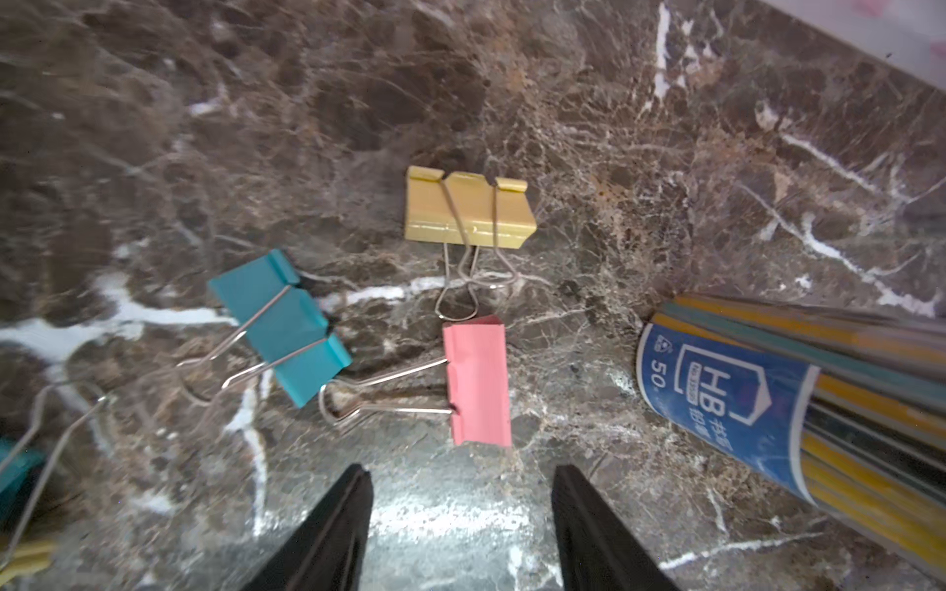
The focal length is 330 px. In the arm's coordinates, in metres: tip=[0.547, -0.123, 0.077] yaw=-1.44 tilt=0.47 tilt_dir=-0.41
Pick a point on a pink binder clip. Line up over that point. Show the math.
Pink binder clip: at (474, 339)
Where the gripper would land: (432, 409)
Offset right in the picture ≈ 0.016 m
Offset up in the picture ≈ 0.030 m
Picture right, in the arm's axes = (cos(yaw), sin(yaw)) = (cos(-1.44), sin(-1.44)) = (0.130, -0.991)
Picture up, in the arm's axes = (-sin(yaw), cos(yaw)) = (0.991, 0.130)
Move = offset right · picture right + offset up · picture up = 0.016 · (0.130, -0.991) + 0.030 · (0.991, 0.130) = (0.032, -0.012) m
Target = tip + move = (0.547, -0.123) + (0.032, -0.012) = (0.579, -0.135) m
Distance to move = √(0.032² + (-0.012)²) = 0.034 m
Lined up before the move (within 0.02 m)? 0.034 ≥ 0.02, so no
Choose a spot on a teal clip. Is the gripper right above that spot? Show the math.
Teal clip: at (284, 325)
Where the gripper would land: (432, 409)
Offset right in the picture ≈ -0.057 m
Offset up in the picture ≈ 0.038 m
Picture right, in the arm's axes = (cos(yaw), sin(yaw)) = (cos(-1.44), sin(-1.44)) = (0.130, -0.991)
Picture up, in the arm's axes = (-sin(yaw), cos(yaw)) = (0.991, 0.130)
Move = offset right · picture right + offset up · picture up = -0.057 · (0.130, -0.991) + 0.038 · (0.991, 0.130) = (0.030, 0.061) m
Target = tip + move = (0.547, -0.123) + (0.030, 0.061) = (0.577, -0.062) m
Distance to move = √(0.030² + 0.061²) = 0.068 m
Lined up (within 0.02 m)? 0.068 ≥ 0.02, so no
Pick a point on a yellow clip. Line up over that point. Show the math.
Yellow clip: at (428, 222)
Where the gripper would land: (432, 409)
Offset right in the picture ≈ -0.003 m
Offset up in the picture ≈ 0.074 m
Picture right, in the arm's axes = (cos(yaw), sin(yaw)) = (cos(-1.44), sin(-1.44)) = (0.130, -0.991)
Picture up, in the arm's axes = (-sin(yaw), cos(yaw)) = (0.991, 0.130)
Move = offset right · picture right + offset up · picture up = -0.003 · (0.130, -0.991) + 0.074 · (0.991, 0.130) = (0.073, 0.013) m
Target = tip + move = (0.547, -0.123) + (0.073, 0.013) = (0.620, -0.110) m
Distance to move = √(0.073² + 0.013²) = 0.074 m
Lined up before the move (within 0.02 m)? 0.074 ≥ 0.02, so no
